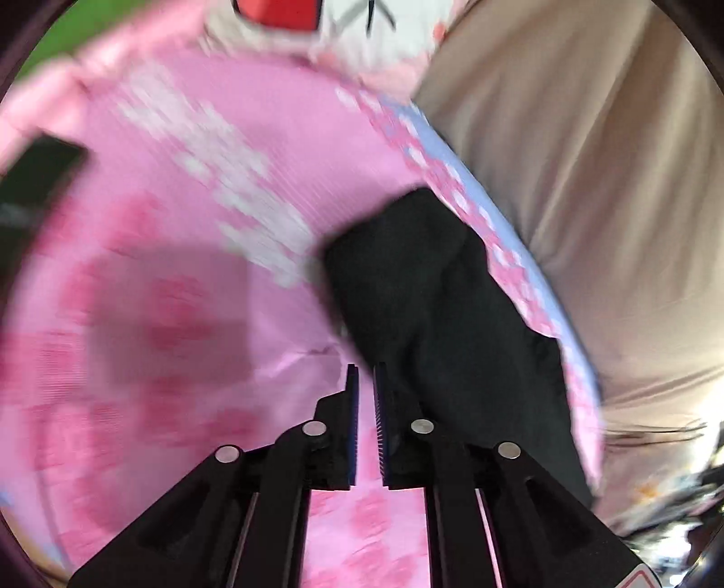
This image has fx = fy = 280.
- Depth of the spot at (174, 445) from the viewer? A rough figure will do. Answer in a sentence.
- The camera is 7 centimeters from the spot at (174, 445).
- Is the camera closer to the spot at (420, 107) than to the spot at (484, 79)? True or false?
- False.
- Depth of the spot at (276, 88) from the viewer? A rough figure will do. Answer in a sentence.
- The spot at (276, 88) sits about 18 centimeters away.
